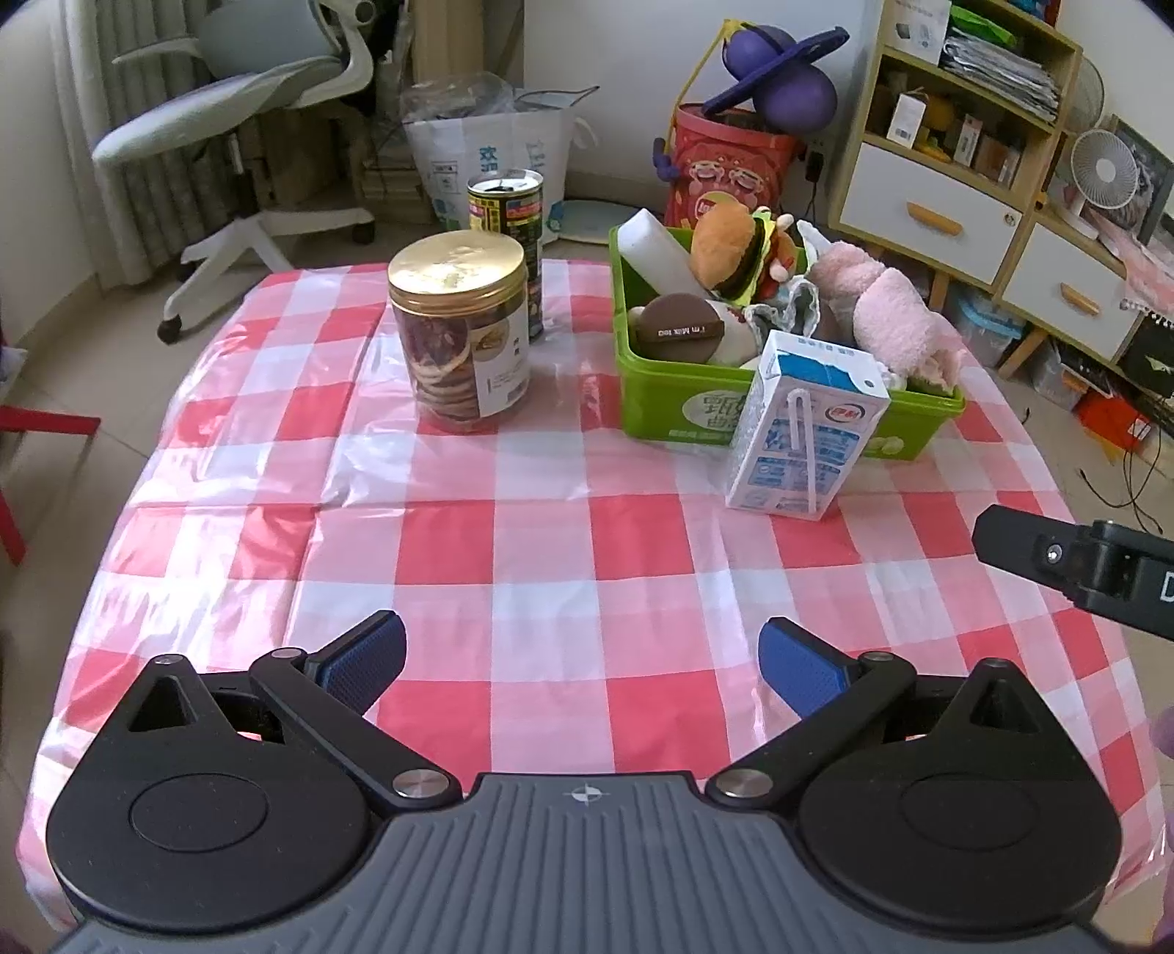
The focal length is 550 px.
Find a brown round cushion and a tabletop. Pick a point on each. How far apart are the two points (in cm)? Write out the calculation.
Brown round cushion: at (679, 327), depth ≈ 32.1 cm
Tabletop: at (514, 529), depth ≈ 30.5 cm
Difference across the image ≈ 15.5 cm
Depth difference = 32.1 - 30.5 = 1.6 cm
Total distance = √(difference across the image² + depth difference²) = √(15.5² + 1.6²) = 15.6 cm
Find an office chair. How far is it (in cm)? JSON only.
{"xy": [243, 111], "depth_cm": 62.1}
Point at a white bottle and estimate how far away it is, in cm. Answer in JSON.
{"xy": [657, 254], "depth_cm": 35.7}
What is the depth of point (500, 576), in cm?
28.6
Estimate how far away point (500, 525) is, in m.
0.306
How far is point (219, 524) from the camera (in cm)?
29.4
